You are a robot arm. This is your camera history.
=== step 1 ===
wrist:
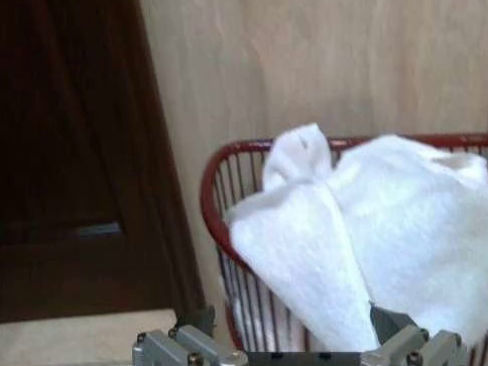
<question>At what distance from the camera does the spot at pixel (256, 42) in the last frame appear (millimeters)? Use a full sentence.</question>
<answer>The range from the camera to the spot at pixel (256, 42) in the last frame is 458 mm.</answer>
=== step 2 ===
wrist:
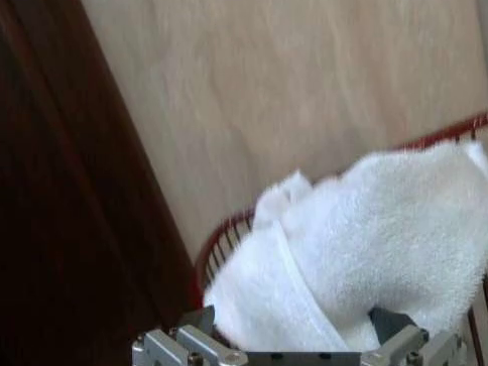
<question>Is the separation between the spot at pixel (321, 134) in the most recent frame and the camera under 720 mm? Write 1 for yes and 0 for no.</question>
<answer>1</answer>
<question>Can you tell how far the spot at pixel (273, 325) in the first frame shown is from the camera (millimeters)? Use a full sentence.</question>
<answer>The spot at pixel (273, 325) in the first frame shown is at a depth of 316 mm.</answer>
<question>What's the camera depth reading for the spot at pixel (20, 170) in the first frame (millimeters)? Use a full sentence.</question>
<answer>The spot at pixel (20, 170) in the first frame appears at a camera distance of 695 mm.</answer>
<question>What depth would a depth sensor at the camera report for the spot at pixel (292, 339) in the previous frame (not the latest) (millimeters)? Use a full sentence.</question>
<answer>The estimated depth of the spot at pixel (292, 339) in the previous frame (not the latest) from the camera is 310 mm.</answer>
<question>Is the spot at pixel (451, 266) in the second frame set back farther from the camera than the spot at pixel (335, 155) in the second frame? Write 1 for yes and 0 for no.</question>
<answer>0</answer>
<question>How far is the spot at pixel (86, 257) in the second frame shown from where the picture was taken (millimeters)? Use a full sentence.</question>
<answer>The spot at pixel (86, 257) in the second frame shown lies at roughly 734 mm from the camera.</answer>
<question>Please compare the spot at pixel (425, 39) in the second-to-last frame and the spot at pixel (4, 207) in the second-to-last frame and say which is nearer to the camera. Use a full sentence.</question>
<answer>Of the spot at pixel (425, 39) in the second-to-last frame and the spot at pixel (4, 207) in the second-to-last frame, the lower depth value goes to the spot at pixel (425, 39) in the second-to-last frame.</answer>
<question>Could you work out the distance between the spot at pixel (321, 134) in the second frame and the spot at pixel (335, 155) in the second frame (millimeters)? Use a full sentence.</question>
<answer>The spot at pixel (321, 134) in the second frame and the spot at pixel (335, 155) in the second frame sit about 31 mm from each other.</answer>
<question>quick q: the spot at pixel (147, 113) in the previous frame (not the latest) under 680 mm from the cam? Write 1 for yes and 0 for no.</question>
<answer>1</answer>
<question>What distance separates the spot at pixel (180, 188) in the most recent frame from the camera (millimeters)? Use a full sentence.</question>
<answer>From the lens, the spot at pixel (180, 188) in the most recent frame is about 535 mm away.</answer>
